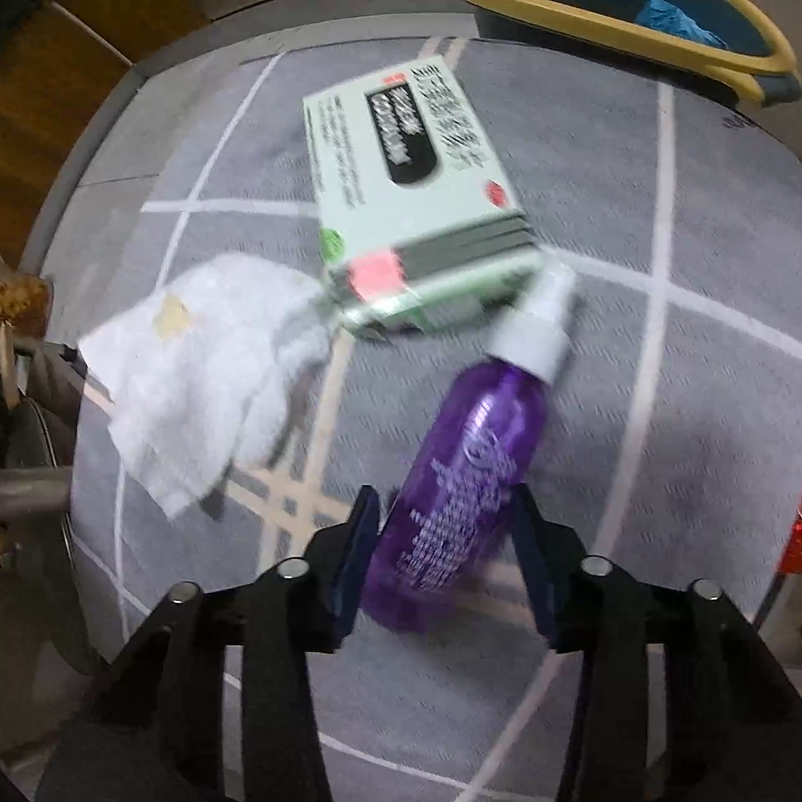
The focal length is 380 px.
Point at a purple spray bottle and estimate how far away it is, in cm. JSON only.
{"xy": [478, 446], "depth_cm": 10.5}
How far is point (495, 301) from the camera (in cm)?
12.7
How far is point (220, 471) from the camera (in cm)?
14.3
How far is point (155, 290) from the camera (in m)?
0.162
